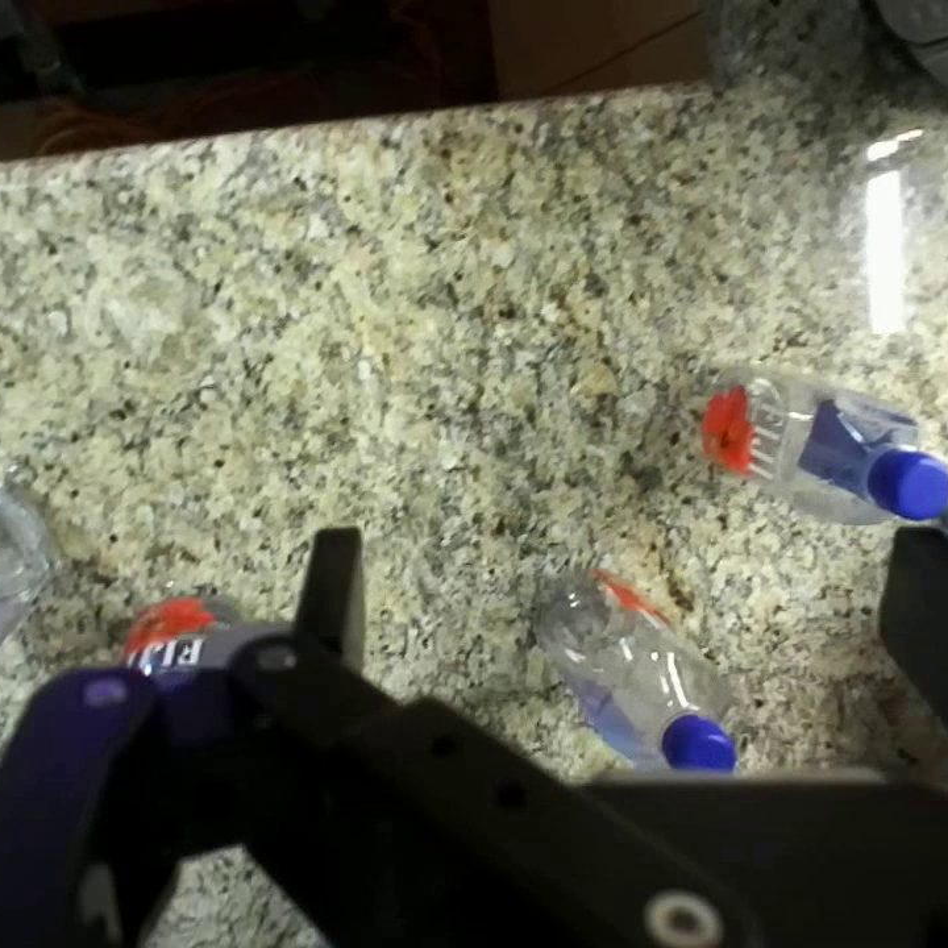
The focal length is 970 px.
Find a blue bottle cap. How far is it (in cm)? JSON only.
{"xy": [910, 482], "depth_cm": 41.9}
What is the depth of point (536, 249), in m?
0.554
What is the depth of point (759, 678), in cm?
64.4
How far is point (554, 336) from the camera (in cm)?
56.7
